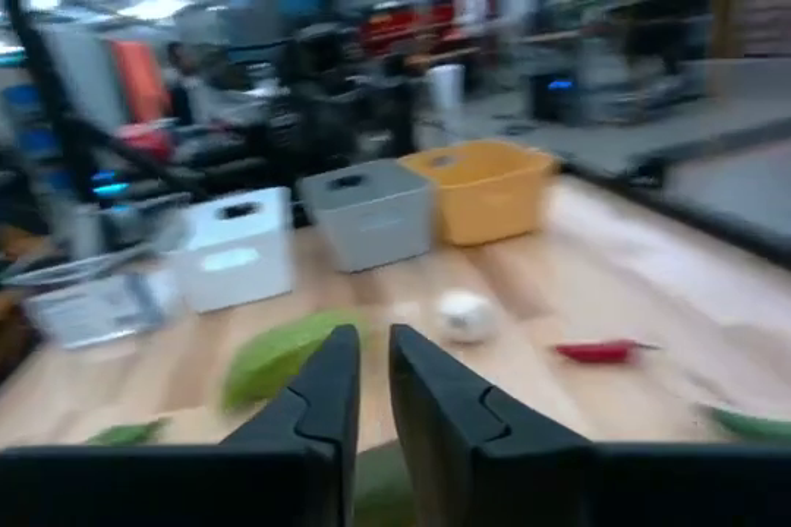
Q: How far must the fingertips go to be at the red chili at column 613, row 350? Round it. Reply in plain English.
A: The red chili at column 613, row 350 sits 11 in from the gripper's fingertips.
